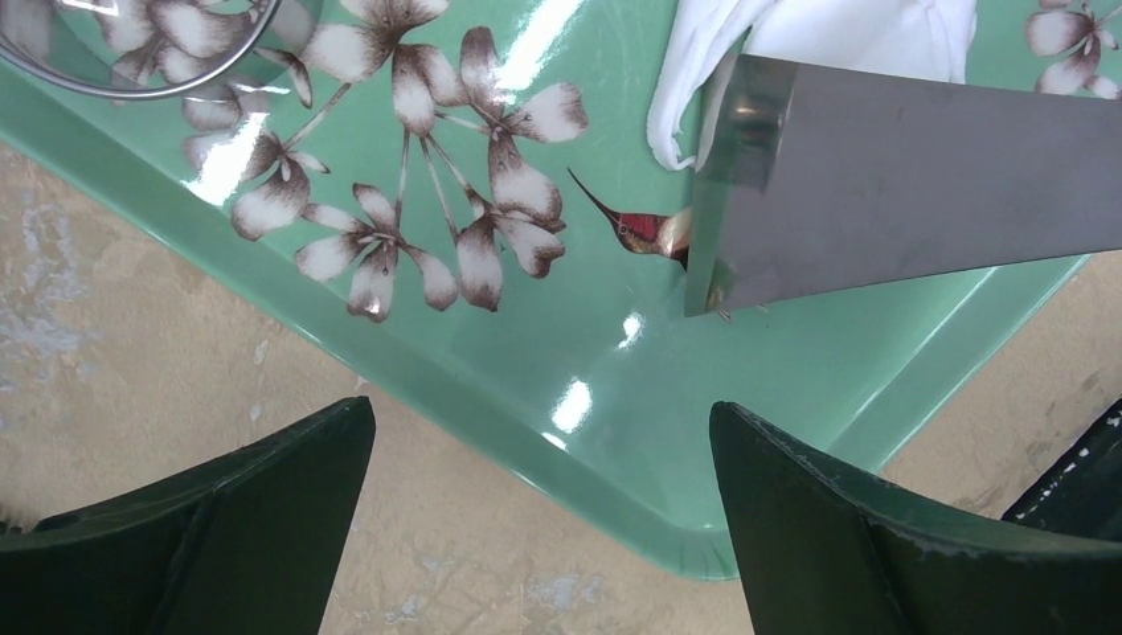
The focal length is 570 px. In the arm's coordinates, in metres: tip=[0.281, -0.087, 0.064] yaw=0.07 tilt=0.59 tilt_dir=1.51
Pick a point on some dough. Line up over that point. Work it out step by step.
Dough: pixel (846, 32)
Going straight down, the gripper lands at: (531, 353)
Offset right in the picture ≈ 0.098 m
Offset up in the picture ≈ 0.105 m
Picture right, in the arm's axes = (cos(yaw), sin(yaw)) = (cos(0.07), sin(0.07)) = (0.998, 0.070)
Picture up, in the arm's axes = (-sin(yaw), cos(yaw)) = (-0.070, 0.998)
Move = offset right · picture right + offset up · picture up = 0.098 · (0.998, 0.070) + 0.105 · (-0.070, 0.998) = (0.090, 0.112) m
New position = tip + move = (0.281, -0.087) + (0.090, 0.112) = (0.371, 0.025) m
Length of the move = √(0.090² + 0.112²) = 0.144 m
Lined up already (within 0.02 m)? 0.144 ≥ 0.02, so no
